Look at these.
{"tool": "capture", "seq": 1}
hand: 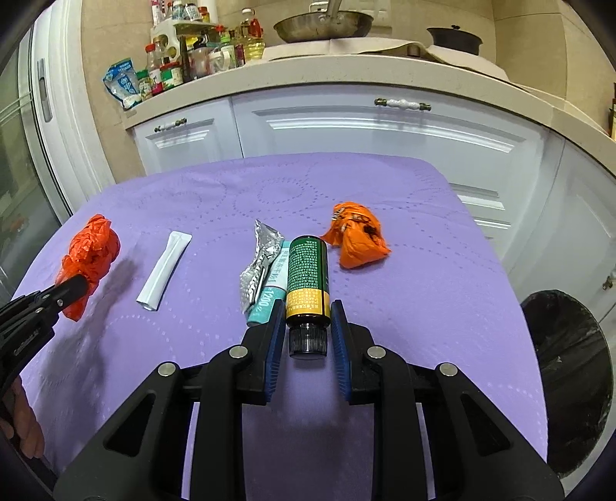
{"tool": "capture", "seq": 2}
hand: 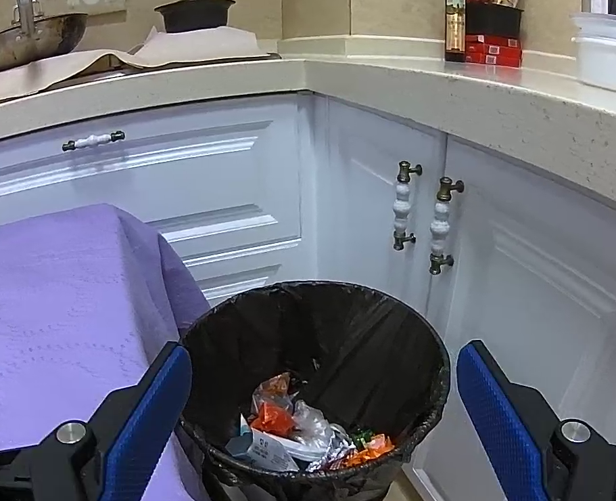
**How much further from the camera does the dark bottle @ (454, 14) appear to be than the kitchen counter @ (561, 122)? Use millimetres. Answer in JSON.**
{"answer_mm": 493}

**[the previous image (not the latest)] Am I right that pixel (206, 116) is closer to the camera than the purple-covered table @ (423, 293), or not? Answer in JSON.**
{"answer": false}

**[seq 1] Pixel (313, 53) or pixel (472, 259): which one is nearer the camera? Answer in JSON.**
{"answer": "pixel (472, 259)"}

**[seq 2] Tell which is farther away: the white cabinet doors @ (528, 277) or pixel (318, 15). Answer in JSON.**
{"answer": "pixel (318, 15)"}

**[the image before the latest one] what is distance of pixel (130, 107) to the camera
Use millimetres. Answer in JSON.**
{"answer_mm": 484}

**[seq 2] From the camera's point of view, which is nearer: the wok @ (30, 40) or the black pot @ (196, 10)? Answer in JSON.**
{"answer": "wok"}

